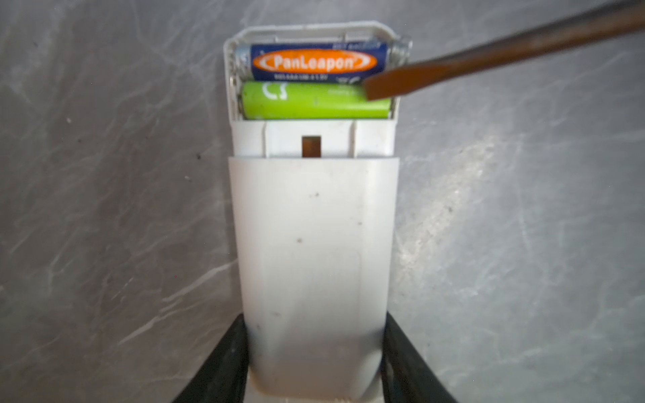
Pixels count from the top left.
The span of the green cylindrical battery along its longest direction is 1.7 in.
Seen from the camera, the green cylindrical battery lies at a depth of 2.6 in.
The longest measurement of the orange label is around 1.4 in.
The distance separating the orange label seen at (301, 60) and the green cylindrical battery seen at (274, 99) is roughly 0.5 in.
